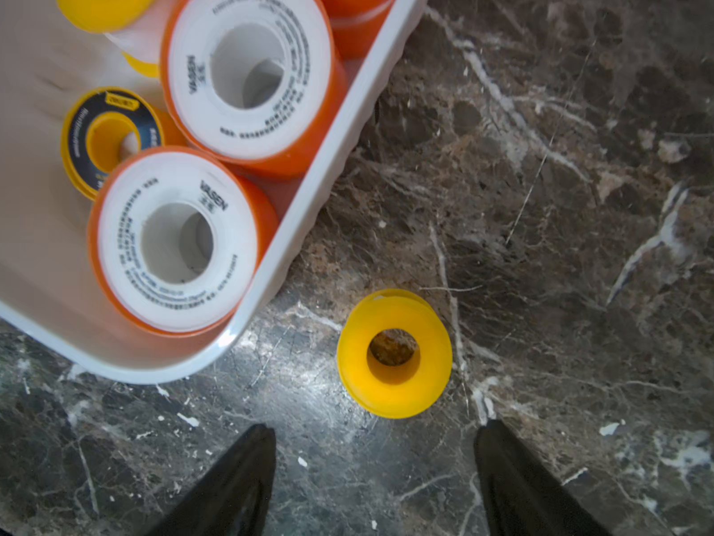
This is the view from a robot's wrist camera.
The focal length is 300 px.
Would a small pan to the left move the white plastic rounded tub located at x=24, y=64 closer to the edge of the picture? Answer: no
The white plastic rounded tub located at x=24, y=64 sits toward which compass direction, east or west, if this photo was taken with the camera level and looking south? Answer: east
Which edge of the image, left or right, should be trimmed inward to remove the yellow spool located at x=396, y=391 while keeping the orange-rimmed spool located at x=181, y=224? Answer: right
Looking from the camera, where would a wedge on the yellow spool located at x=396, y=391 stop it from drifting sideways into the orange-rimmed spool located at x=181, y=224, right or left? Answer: left
